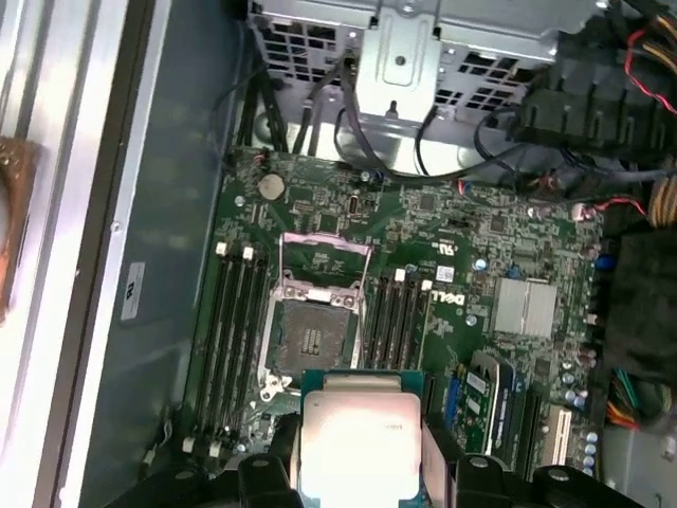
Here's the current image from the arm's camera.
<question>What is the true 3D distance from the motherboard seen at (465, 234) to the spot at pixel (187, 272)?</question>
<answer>8.4 inches</answer>
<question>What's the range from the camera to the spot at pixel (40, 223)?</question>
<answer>13.8 inches</answer>
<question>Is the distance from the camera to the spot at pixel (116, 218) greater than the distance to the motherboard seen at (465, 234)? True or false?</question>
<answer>False</answer>
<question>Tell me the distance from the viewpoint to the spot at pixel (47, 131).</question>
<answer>13.9 inches</answer>
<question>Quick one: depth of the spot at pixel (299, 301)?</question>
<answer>12.8 inches</answer>
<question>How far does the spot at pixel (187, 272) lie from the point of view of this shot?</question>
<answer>11.7 inches</answer>
